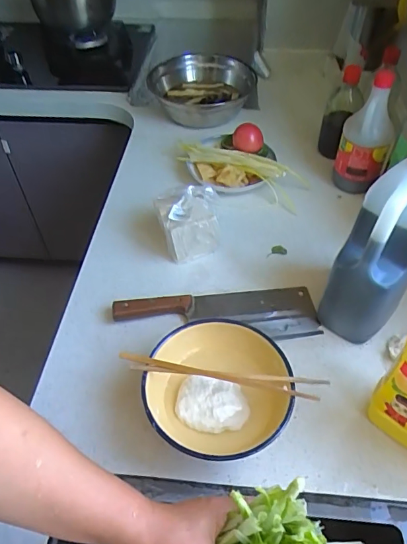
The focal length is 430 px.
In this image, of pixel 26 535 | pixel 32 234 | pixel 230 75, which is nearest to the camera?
pixel 26 535

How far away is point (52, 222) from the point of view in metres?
1.623

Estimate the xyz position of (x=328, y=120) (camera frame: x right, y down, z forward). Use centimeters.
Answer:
(26.0, -31.4, 88.9)

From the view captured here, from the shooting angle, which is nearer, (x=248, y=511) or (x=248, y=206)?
(x=248, y=511)

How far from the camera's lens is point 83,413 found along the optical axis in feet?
1.858

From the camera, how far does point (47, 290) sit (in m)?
1.809

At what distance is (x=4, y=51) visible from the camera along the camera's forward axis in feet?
4.966

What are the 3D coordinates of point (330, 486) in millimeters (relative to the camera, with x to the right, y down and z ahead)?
(144, 243, 486)

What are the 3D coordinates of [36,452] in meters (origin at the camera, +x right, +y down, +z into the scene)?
(-0.135, 0.145, 0.346)

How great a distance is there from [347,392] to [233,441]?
0.170 m

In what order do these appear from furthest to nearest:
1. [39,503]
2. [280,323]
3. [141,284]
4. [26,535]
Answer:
[141,284] > [280,323] > [26,535] > [39,503]

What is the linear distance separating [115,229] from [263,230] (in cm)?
26.9

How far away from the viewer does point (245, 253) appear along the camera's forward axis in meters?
0.734

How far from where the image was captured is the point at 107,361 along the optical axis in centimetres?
60.3

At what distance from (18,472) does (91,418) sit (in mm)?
228

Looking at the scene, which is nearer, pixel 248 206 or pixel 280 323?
pixel 280 323

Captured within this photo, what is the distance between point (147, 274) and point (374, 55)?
861mm

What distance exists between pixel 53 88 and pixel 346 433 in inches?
52.81

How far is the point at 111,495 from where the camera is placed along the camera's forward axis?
1.204ft

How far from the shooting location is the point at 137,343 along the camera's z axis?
0.619 metres

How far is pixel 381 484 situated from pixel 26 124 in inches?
56.62

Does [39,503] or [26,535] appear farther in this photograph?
[26,535]

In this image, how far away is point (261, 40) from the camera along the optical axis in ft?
4.214
